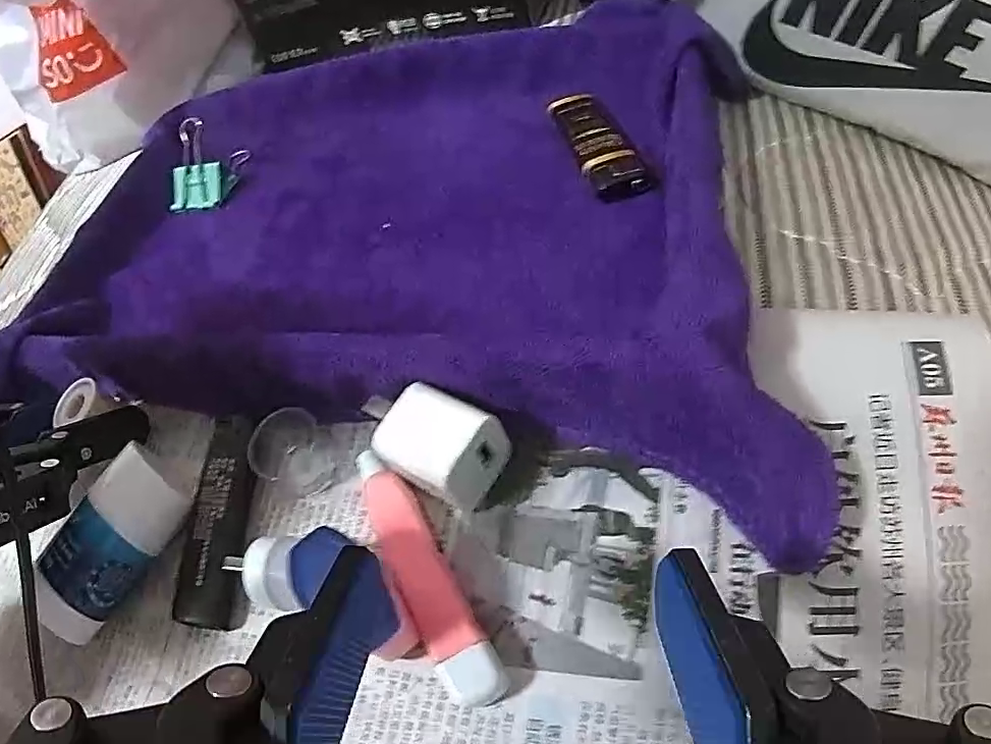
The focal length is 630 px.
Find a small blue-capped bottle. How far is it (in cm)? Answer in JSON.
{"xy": [292, 561], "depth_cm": 16.4}
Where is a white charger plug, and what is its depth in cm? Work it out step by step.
Location: (442, 448)
Opposite edges: (390, 409), (497, 478)
Apparent size = sqrt((497 - 390)^2 + (478 - 409)^2) = 127 px
Physical size ≈ 3.8 cm
Distance = focal length * physical size / apparent size = 630 * 3.8 / 127 = 18.9 cm
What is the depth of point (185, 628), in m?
0.184
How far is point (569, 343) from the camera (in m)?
0.166
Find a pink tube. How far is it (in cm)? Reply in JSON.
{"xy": [420, 576], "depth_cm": 16.9}
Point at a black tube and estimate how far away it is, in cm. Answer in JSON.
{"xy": [221, 525], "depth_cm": 19.2}
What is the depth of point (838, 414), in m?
0.174
